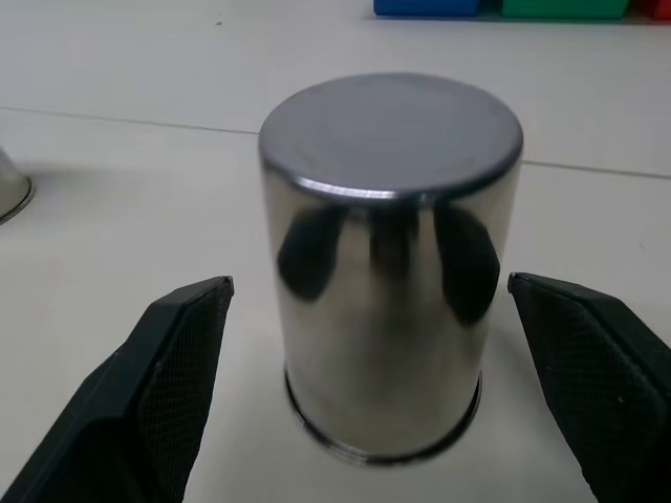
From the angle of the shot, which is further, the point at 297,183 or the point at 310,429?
the point at 310,429

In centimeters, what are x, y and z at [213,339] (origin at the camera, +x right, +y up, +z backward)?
(-2.4, -1.8, -8.4)

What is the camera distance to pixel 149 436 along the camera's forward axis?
0.196 ft

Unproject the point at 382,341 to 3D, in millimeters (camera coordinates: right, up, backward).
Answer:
(10, -17, -79)

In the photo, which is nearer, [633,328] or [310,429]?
[633,328]

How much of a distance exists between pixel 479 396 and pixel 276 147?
0.249ft

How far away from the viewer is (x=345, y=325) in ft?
0.26

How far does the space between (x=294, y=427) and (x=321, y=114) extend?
2.79 inches

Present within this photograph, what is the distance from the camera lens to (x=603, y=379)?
6.8 cm

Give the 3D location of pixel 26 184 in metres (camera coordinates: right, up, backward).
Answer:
(-0.148, 0.032, -0.199)

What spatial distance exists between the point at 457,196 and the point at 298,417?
0.214 feet

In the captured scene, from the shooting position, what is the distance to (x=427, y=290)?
0.08m

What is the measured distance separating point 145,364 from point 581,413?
0.07m

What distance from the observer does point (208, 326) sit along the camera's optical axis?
0.08 meters

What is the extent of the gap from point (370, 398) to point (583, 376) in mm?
40

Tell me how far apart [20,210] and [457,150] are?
8.09 inches

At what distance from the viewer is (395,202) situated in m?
0.06

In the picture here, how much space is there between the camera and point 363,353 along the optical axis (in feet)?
0.26

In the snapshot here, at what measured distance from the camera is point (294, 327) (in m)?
0.09

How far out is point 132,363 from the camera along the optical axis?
6.2 cm
